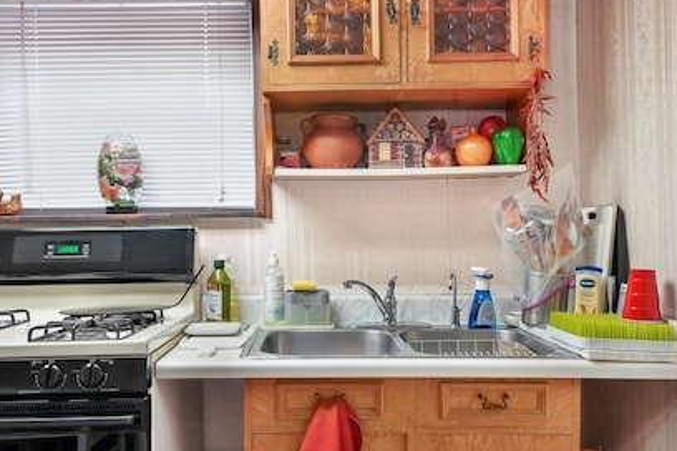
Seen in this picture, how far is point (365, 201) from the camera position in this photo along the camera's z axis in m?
2.10

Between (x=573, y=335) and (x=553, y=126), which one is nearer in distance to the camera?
(x=573, y=335)

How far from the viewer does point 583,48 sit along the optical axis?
2.09 metres

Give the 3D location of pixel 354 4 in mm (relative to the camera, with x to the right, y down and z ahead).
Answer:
(49, -714, 1770)

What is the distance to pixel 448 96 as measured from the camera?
194 cm

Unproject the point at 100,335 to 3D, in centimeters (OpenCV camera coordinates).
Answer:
(-64, 30, 142)

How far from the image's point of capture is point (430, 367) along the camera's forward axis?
1.44 meters

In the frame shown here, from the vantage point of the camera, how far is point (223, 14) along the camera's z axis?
2131 millimetres

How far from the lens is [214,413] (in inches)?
80.9

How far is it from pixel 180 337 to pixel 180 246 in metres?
0.35

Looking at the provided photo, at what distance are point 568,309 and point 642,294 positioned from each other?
12.9 inches

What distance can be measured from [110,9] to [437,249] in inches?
62.5

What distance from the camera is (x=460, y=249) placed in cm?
211

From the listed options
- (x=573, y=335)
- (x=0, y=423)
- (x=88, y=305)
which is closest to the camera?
(x=0, y=423)

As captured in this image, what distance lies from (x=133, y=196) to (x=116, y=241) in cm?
20

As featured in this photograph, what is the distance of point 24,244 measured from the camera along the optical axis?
1901 mm

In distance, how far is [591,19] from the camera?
2026 mm

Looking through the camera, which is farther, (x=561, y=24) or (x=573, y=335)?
(x=561, y=24)

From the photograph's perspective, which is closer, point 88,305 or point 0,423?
point 0,423

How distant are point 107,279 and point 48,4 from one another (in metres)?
1.12

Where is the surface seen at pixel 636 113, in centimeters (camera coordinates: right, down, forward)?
(94, -35, 176)

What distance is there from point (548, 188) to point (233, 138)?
1221 mm

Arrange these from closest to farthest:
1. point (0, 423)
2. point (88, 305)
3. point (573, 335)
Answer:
point (0, 423)
point (573, 335)
point (88, 305)
